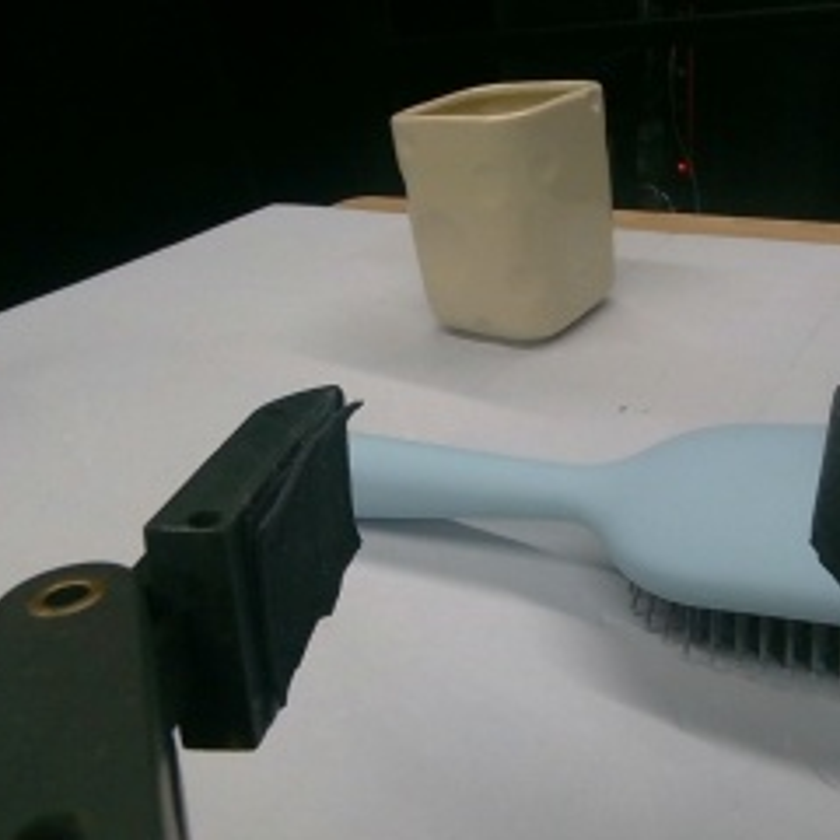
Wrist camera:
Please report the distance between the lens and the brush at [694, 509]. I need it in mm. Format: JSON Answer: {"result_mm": 189}
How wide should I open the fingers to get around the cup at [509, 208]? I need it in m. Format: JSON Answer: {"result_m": 0.095}
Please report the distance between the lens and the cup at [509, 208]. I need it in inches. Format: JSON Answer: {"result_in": 13.0}
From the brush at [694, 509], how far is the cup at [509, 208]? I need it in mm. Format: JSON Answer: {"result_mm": 187}
